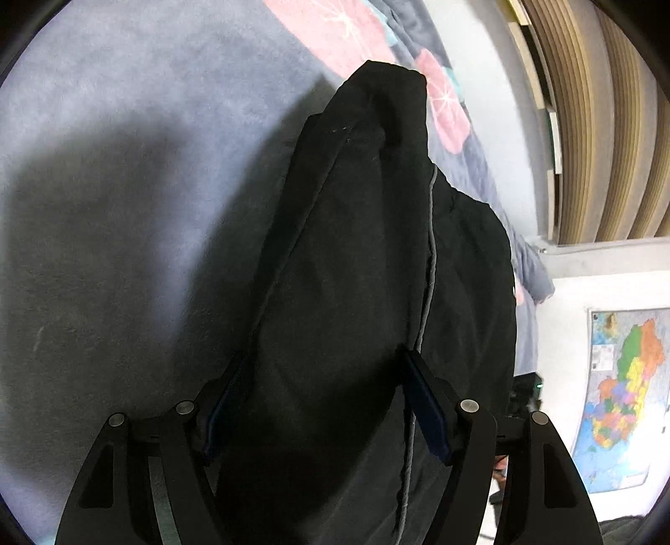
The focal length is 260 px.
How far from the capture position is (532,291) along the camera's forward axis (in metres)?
0.780

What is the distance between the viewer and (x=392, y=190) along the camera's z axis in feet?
0.426

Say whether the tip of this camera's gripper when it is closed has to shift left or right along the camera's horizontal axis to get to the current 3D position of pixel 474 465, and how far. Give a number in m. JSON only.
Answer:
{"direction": "right", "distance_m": 0.038}

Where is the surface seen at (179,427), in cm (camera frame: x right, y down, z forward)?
(-4.7, 4.4, 6.0)

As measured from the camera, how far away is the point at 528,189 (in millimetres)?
614

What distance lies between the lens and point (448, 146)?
1.092ft

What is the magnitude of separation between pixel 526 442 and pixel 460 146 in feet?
1.566

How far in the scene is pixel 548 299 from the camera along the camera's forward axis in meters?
0.888

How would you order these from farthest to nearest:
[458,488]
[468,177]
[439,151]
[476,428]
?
[468,177], [439,151], [476,428], [458,488]

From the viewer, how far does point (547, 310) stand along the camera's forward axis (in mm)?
882

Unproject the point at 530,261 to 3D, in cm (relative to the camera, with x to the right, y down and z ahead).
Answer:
(74.3, -8.8, 75.7)

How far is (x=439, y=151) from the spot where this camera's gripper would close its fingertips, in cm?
30.7

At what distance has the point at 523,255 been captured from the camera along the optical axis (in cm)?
75.9

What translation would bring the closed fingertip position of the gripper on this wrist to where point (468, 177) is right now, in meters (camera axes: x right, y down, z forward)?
(0.269, -0.246, 0.295)

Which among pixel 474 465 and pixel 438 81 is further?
pixel 438 81

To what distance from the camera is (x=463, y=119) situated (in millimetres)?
360

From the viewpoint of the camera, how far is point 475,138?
41.2 cm

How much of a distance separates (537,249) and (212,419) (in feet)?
4.024

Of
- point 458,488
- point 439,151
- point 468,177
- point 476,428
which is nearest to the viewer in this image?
point 458,488

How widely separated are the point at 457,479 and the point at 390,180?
5.35 inches

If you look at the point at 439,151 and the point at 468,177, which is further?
the point at 468,177

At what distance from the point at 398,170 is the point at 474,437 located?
131mm

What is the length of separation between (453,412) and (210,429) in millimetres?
80

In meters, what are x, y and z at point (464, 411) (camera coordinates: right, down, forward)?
(0.044, 0.042, 0.071)

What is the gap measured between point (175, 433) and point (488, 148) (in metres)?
0.791

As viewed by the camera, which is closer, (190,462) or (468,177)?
(190,462)

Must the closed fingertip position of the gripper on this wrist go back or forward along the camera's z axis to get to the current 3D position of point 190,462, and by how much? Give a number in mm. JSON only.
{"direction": "back", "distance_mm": 81}
